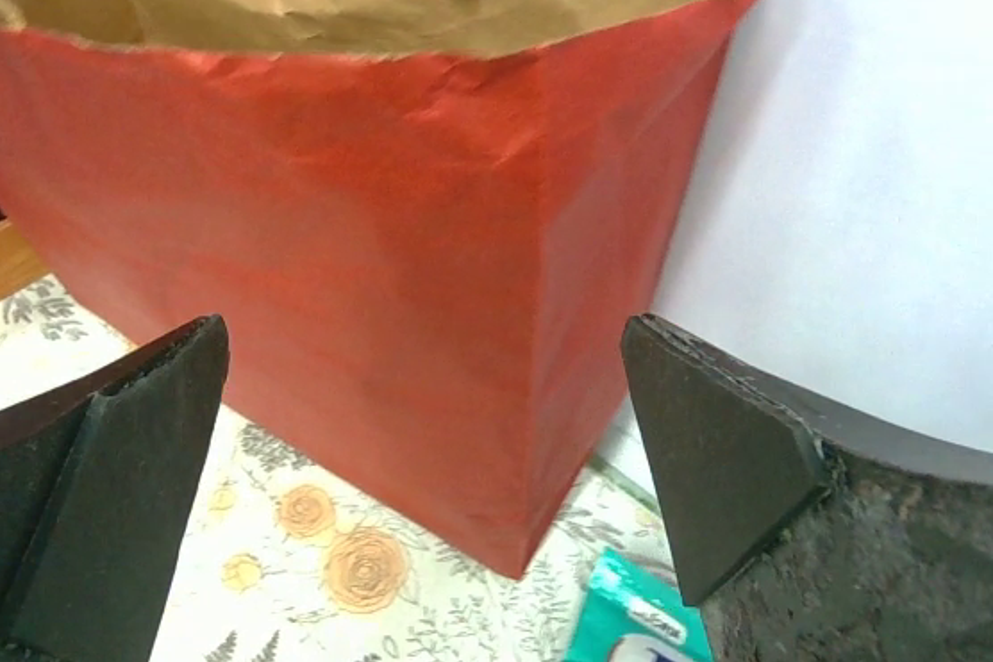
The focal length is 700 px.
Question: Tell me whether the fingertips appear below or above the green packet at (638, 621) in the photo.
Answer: above

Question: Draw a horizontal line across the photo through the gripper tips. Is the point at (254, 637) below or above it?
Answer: below

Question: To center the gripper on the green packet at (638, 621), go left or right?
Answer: right

